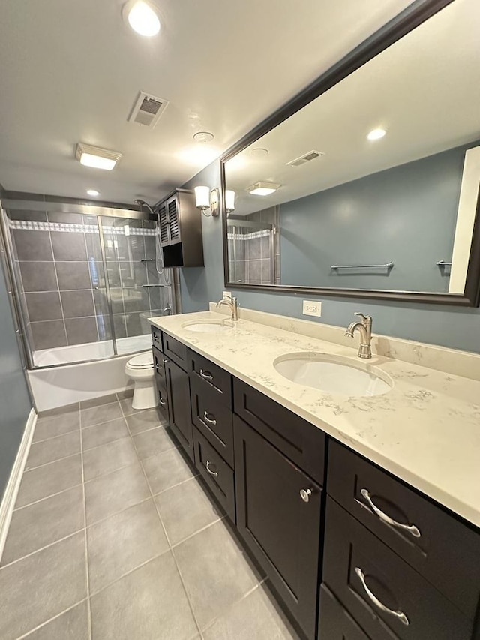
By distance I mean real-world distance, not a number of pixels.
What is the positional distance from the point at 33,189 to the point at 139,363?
2.12m

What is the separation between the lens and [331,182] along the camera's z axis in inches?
51.0

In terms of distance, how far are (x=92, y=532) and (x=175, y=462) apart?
0.57 metres

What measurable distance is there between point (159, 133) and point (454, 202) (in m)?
1.69

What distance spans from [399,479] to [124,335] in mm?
3420

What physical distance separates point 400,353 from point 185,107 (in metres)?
1.67

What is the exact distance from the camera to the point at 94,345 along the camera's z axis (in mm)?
3324

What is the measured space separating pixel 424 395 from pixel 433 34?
1199 mm

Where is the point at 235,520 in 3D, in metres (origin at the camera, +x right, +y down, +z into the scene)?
(-0.02, 0.94, 1.18)

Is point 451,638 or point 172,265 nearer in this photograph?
point 451,638

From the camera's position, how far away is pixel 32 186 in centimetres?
251

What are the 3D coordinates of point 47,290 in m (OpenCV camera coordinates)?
(-2.38, -0.36, 3.10)

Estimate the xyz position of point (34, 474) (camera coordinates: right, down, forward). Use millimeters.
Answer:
(-1366, 1029, 1674)

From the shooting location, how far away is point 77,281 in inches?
128

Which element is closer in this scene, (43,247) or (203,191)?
(203,191)

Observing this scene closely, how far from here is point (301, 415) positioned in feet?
2.37

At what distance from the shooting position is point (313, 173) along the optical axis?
1394 millimetres

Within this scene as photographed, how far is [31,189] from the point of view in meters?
2.59

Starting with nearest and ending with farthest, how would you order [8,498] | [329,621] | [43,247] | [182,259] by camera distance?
[329,621] < [8,498] < [182,259] < [43,247]

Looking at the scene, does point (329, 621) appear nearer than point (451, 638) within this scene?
No

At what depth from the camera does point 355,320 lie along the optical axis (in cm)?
122

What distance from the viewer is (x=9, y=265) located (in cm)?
226

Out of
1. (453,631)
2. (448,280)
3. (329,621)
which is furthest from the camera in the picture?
(448,280)
